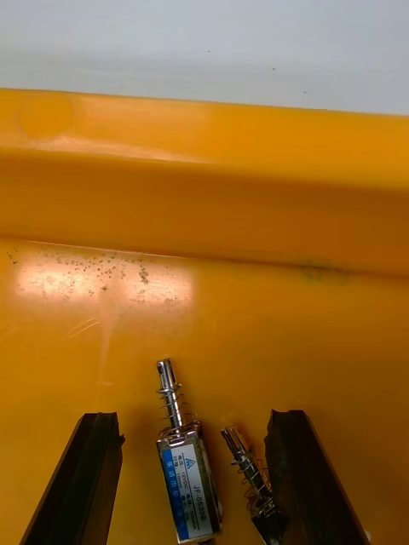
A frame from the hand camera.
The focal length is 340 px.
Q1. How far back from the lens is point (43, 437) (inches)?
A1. Roughly 4.7 in from the viewpoint.

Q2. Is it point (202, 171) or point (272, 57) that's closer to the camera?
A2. Point (202, 171) is in front.

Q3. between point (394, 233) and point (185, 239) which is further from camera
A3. Point (185, 239), it's more distant.

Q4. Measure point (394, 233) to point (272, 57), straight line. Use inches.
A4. roughly 4.3 in

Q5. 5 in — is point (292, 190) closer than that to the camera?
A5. yes

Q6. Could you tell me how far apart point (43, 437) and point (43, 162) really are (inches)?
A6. roughly 3.9 in

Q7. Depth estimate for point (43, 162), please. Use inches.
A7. That's 2.7 in.

